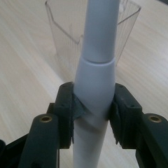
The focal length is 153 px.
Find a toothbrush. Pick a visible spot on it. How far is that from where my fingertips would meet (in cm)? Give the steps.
Where the fingertips would meet: pixel (88, 92), depth ≈ 11.2 cm
Toothbrush: pixel (96, 80), depth ≈ 7.9 cm
Ahead = object depth - fingertip depth = 7.9 - 11.2 = -3.3 cm
Right of the fingertips ≈ 0.1 cm
Down from the fingertips ≈ -0.8 cm
Distance = sqrt(ahead^2 + right^2 + down^2) = sqrt((-3.3)^2 + 0.1^2 + (-0.8)^2) = 3.4 cm
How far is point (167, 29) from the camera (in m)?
0.357
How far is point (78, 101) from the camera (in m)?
0.088
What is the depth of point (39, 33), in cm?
35.1
